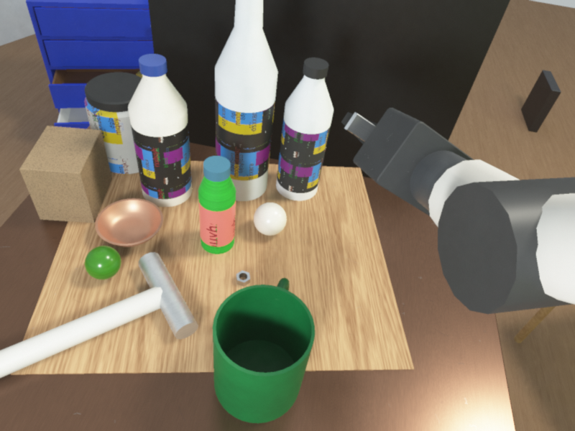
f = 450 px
The nut near (243, 274) appears at a camera distance of 55.7 centimeters.
Taking depth into account, the bowl near (129, 222) and point (132, 312) are 15.2 centimeters apart.
Point (301, 4) is at a depth of 84.1 centimeters.
In the real scene, the nut near (243, 274) and the hammer near (108, 319) are separated by 16.1 centimeters, point to point.
By my estimate, point (278, 416) is 44.4 centimeters from the camera.
